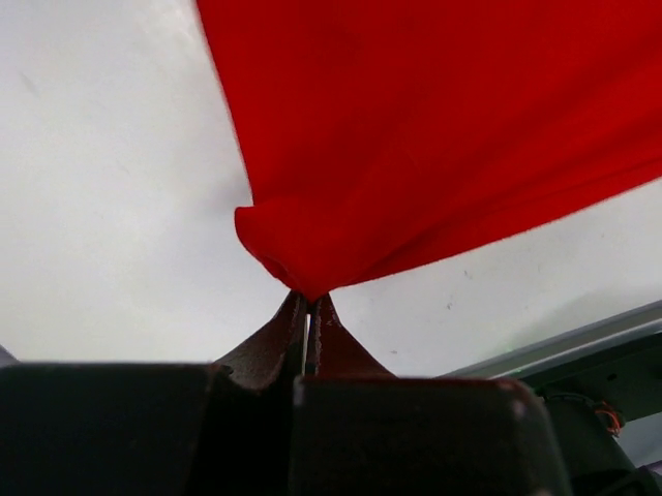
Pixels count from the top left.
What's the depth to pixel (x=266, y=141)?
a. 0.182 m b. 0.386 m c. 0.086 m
a. 0.182 m
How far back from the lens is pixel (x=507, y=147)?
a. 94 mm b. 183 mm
b. 183 mm
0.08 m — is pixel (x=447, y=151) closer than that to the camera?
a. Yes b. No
b. No
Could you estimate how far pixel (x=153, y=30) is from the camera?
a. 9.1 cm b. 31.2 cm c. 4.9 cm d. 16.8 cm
d. 16.8 cm
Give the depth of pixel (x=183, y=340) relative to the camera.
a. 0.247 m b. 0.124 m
a. 0.247 m
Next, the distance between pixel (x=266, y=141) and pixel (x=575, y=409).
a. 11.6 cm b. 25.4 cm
b. 25.4 cm
